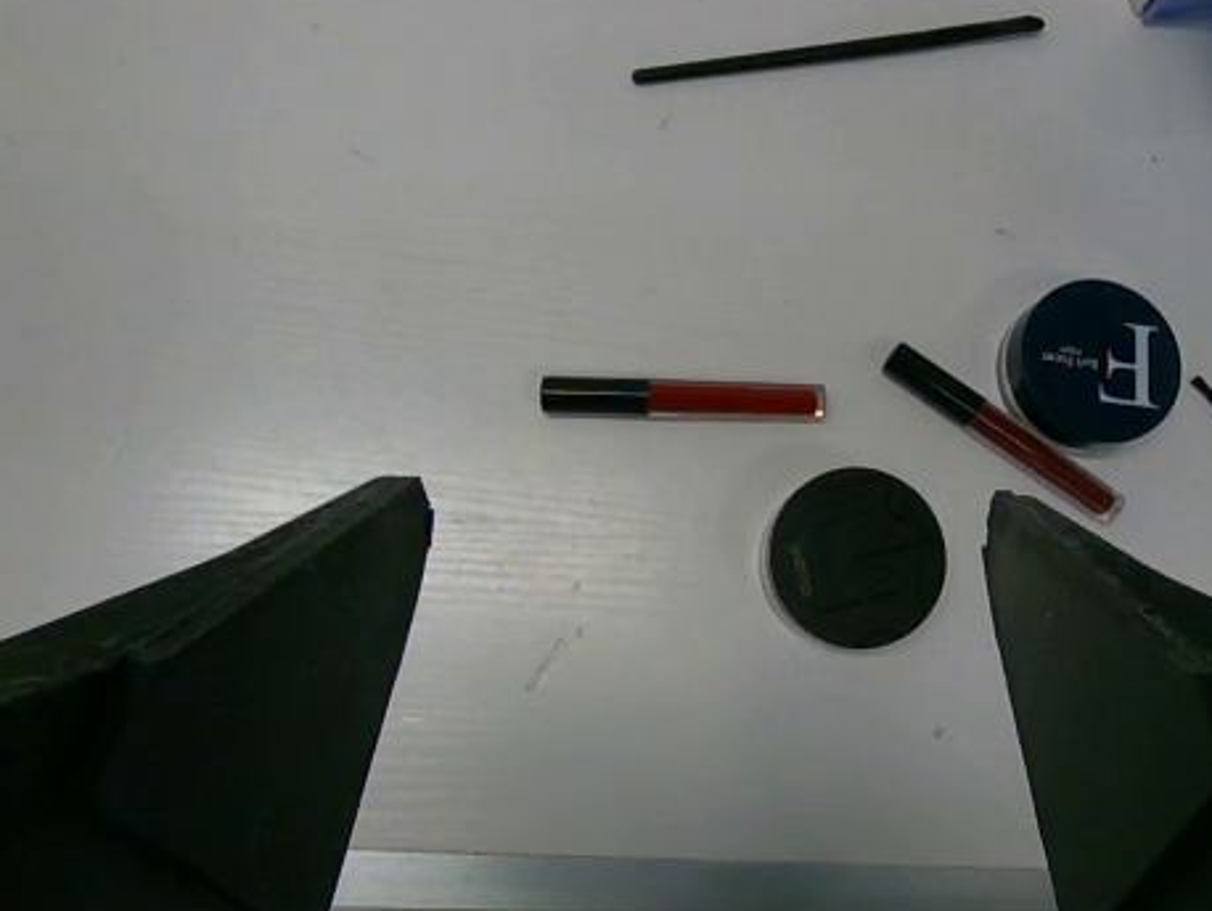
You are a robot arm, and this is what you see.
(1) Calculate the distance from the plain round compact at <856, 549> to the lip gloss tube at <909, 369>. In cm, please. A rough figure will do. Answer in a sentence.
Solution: The 3D distance between the plain round compact at <856, 549> and the lip gloss tube at <909, 369> comes to 8cm.
